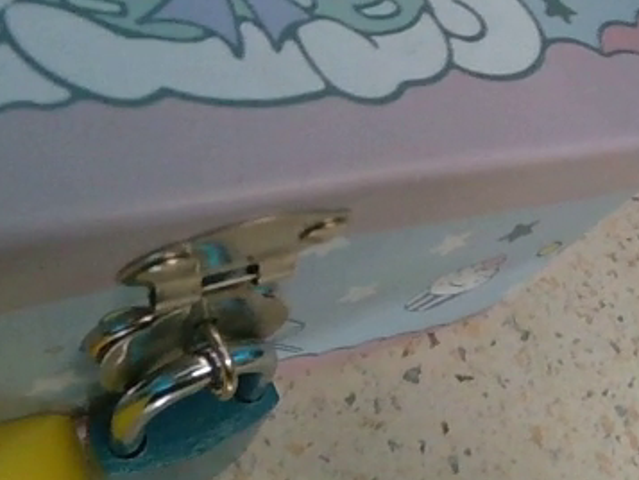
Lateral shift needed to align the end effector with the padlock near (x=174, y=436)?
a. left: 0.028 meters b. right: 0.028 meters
a
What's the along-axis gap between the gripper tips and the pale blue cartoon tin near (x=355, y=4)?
0.008 meters
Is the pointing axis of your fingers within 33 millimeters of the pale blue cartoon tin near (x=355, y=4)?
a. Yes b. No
b
